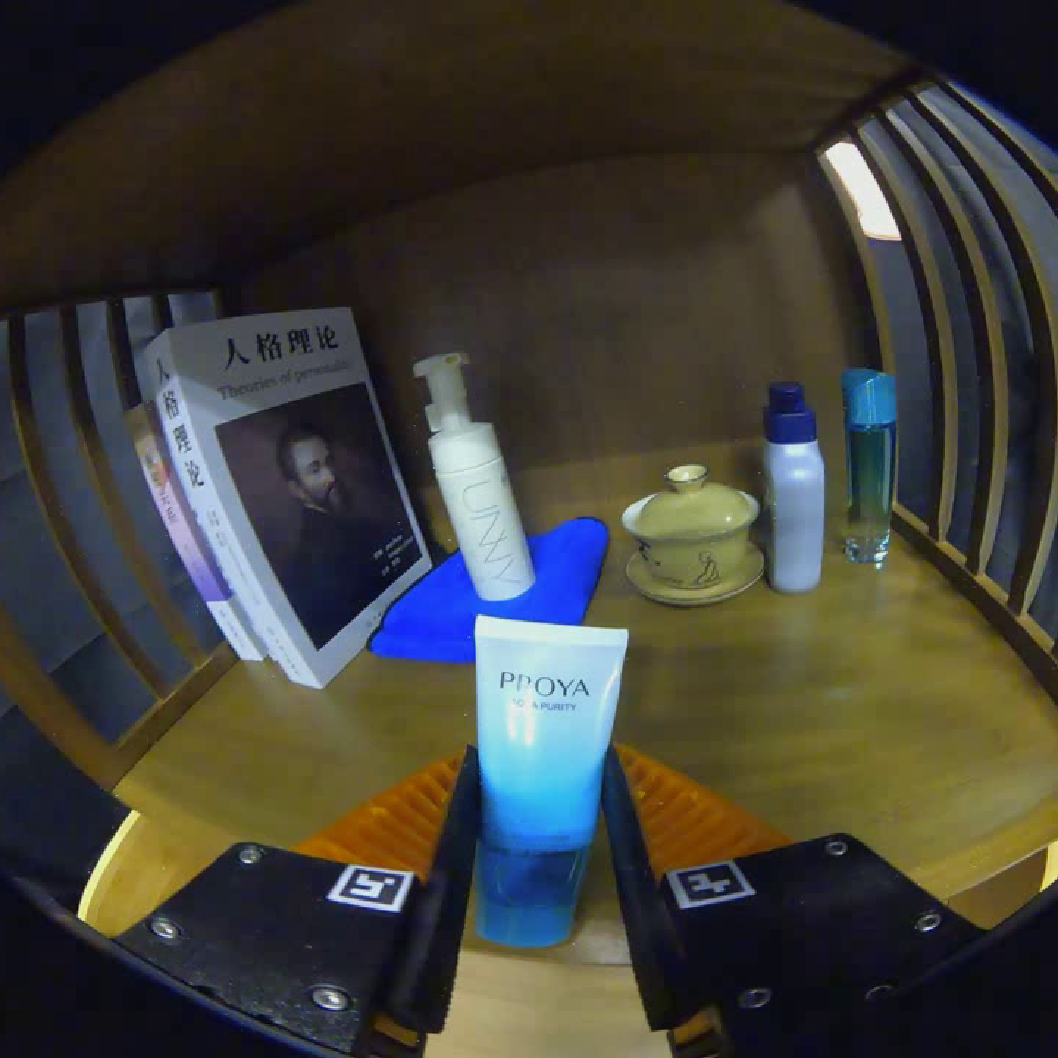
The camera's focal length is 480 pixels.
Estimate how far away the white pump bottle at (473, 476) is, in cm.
30.0
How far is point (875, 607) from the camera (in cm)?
21.4
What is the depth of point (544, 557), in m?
0.322
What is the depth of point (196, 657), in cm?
29.6
